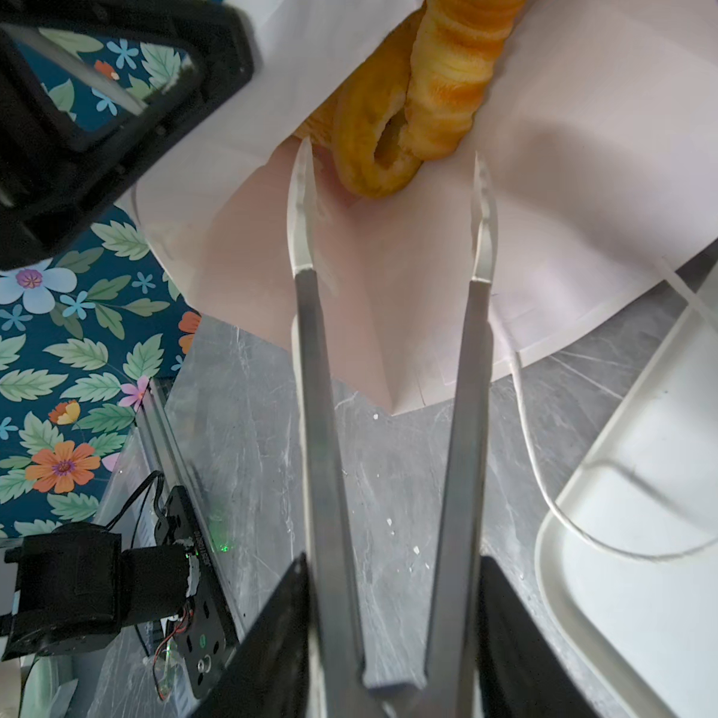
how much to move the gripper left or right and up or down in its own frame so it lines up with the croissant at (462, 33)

Right 1.5 in / up 5.0 in.

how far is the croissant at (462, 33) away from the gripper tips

8.6 in.

